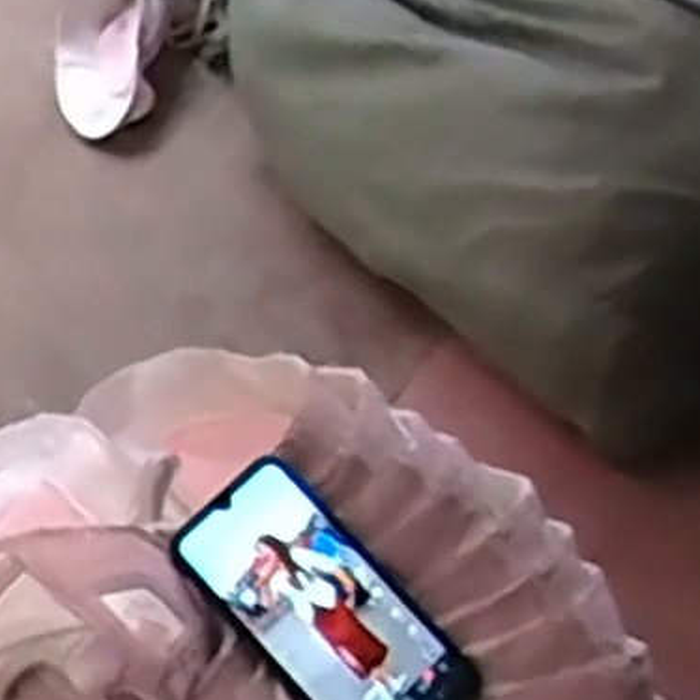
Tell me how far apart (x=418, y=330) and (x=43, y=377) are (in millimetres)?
408

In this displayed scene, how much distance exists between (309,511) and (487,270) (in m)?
0.66

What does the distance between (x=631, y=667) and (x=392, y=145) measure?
713 mm

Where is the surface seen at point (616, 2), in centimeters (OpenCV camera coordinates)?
(25.5, -33.3, 127.1)

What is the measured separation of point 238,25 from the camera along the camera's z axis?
4.912 feet

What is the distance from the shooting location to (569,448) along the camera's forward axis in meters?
1.31

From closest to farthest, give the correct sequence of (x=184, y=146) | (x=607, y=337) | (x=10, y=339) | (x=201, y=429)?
1. (x=201, y=429)
2. (x=607, y=337)
3. (x=10, y=339)
4. (x=184, y=146)

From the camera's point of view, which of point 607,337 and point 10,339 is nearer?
point 607,337

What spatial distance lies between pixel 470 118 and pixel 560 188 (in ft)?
0.37

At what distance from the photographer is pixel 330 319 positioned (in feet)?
4.72

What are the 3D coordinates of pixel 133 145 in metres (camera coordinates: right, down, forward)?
(-0.275, -0.260, 1.638)

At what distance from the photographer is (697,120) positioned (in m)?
1.22

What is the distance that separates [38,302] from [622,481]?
63.9cm

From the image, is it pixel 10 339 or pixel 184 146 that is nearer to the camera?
pixel 10 339

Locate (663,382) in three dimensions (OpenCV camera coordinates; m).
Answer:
(0.291, 0.031, 1.225)

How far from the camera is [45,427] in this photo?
85.1cm

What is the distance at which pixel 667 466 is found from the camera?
4.225 feet

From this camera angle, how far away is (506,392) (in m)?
1.33

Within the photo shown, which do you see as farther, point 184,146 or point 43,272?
point 184,146

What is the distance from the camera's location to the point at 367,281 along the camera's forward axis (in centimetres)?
145.5

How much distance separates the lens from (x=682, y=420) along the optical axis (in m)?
1.25

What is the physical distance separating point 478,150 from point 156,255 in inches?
16.48

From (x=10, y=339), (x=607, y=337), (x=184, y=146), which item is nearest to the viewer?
(x=607, y=337)
